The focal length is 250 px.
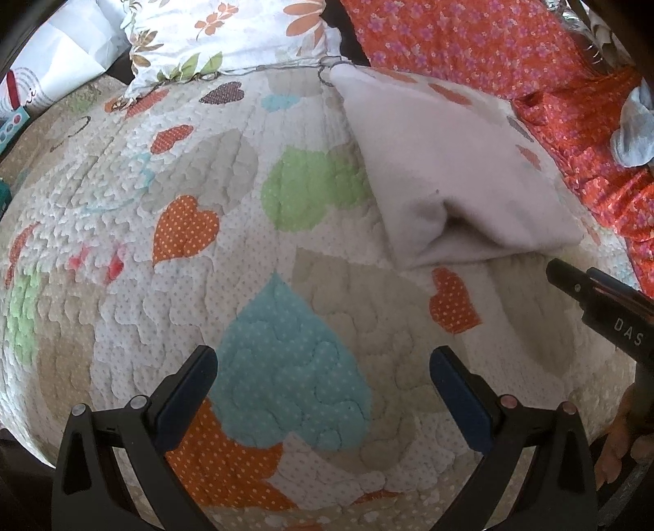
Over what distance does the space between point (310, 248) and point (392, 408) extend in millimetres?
106

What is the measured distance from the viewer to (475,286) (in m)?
0.153

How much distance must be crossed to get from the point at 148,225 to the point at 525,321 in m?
0.300

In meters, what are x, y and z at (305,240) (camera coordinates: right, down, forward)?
(-0.012, -0.021, 0.160)

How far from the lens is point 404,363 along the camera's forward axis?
125 millimetres

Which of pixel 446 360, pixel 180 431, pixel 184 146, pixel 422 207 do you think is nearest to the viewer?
pixel 180 431

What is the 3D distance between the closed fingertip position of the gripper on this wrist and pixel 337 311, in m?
0.018

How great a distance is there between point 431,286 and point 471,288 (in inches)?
1.36

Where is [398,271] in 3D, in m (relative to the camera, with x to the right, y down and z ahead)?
(0.047, -0.001, 0.152)

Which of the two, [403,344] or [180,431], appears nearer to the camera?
[180,431]

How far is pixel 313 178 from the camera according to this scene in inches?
7.46

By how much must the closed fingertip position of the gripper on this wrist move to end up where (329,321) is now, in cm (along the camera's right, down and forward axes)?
(0.3, -0.9, 0.4)

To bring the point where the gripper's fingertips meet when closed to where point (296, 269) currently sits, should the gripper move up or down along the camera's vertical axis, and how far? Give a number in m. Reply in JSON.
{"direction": "up", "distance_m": 0.037}

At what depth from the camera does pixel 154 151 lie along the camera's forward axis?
0.217 meters

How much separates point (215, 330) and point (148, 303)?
5.1 centimetres

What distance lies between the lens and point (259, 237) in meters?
0.159

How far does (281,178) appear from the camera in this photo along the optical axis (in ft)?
0.619

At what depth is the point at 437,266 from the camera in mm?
156

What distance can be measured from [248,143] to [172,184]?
8.4cm

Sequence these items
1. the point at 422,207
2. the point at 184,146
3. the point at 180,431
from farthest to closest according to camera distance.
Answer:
1. the point at 184,146
2. the point at 422,207
3. the point at 180,431

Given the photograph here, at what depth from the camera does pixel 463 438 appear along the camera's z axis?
0.342 ft

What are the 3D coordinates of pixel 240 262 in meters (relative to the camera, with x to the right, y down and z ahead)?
(-0.052, -0.007, 0.149)

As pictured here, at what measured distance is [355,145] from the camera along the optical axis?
21.7cm

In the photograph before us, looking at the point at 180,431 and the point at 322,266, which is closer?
the point at 180,431

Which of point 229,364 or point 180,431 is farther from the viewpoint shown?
point 229,364

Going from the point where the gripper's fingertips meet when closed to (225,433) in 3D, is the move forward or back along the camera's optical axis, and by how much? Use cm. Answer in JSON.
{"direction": "back", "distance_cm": 2.9}

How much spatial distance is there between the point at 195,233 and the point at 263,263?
0.058m
